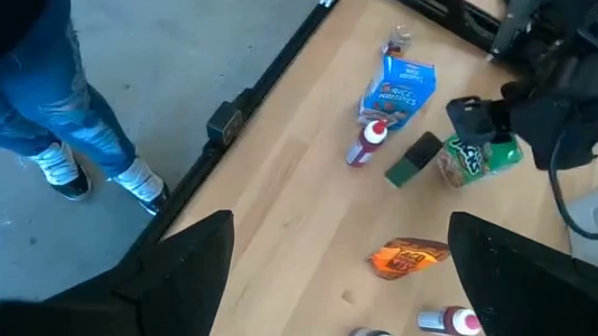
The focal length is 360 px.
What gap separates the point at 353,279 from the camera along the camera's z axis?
49.3 cm

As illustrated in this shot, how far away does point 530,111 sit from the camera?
1.022 feet

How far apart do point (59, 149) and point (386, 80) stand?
1039 mm

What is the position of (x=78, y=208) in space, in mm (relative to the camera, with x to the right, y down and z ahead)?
(-763, 142, 1281)

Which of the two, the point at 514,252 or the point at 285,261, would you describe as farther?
the point at 285,261

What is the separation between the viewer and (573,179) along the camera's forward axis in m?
0.611

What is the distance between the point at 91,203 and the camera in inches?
50.92

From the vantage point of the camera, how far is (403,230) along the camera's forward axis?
53.0 centimetres

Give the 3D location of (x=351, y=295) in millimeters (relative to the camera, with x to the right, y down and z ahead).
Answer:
(71, 170, 486)

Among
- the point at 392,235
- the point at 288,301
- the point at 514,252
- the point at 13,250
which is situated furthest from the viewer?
the point at 13,250

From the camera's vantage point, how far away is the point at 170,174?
1.368 m

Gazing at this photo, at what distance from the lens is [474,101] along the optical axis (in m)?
0.395

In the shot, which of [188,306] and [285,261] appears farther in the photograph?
[285,261]

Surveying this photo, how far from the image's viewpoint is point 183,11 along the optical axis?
1627mm

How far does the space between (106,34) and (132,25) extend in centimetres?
11.0

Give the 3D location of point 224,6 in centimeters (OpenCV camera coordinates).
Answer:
(-34.0, -74.4, 167.1)

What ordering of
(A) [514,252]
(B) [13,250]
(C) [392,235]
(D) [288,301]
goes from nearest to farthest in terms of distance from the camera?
(A) [514,252] < (D) [288,301] < (C) [392,235] < (B) [13,250]

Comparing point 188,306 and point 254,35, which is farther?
point 254,35

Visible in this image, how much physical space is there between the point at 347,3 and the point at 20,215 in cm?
126.3

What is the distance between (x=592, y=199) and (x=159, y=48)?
154.6 centimetres

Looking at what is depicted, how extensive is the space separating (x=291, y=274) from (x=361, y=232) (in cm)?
11.6

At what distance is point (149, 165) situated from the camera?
4.482ft

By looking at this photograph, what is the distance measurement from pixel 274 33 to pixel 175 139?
672 mm
